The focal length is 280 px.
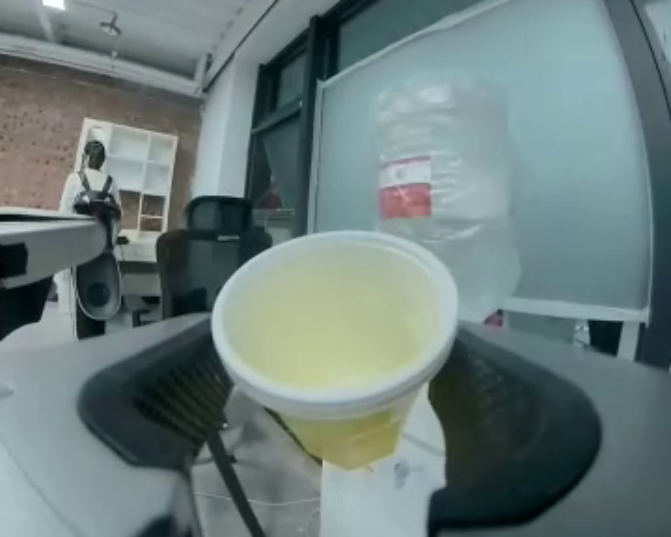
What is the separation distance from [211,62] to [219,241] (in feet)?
8.617

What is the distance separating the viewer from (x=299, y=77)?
6.362 ft

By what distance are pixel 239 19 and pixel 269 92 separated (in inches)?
28.88

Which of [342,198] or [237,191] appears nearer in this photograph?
[342,198]

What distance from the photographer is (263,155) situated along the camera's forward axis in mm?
2278

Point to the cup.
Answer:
(338, 347)

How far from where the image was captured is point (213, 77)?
8.120ft

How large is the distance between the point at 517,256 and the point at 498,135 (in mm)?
216

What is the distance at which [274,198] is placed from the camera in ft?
7.264

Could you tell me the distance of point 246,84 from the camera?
7.072ft

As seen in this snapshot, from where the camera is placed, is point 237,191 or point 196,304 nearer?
point 196,304

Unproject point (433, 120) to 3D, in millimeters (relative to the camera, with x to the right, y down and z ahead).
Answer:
(159, -227, 388)

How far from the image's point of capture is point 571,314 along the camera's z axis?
0.768 m

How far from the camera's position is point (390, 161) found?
45.8cm

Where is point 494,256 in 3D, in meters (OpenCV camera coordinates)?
(0.256, -0.009, 0.427)

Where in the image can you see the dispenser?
(381, 521)

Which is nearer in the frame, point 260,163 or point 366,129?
point 366,129

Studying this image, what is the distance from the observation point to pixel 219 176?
7.235 ft

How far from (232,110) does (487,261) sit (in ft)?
8.161
